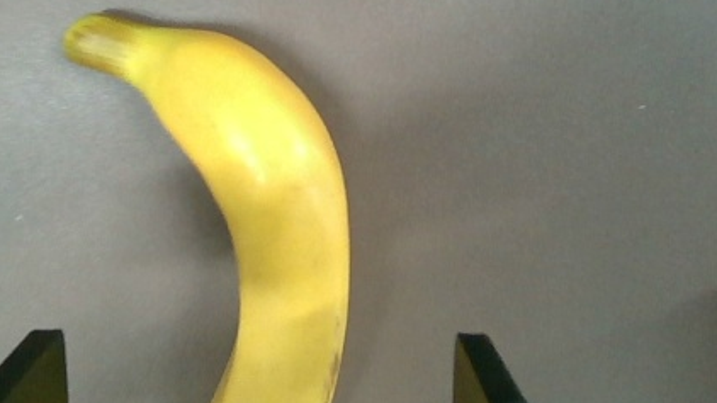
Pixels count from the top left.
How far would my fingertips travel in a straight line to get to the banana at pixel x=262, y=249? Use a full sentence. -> From the fingertips, the distance to the banana at pixel x=262, y=249 comes to 1.4 inches.
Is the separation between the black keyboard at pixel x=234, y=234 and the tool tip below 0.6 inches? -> I can't answer that: there isn't a black keyboard in the photo.
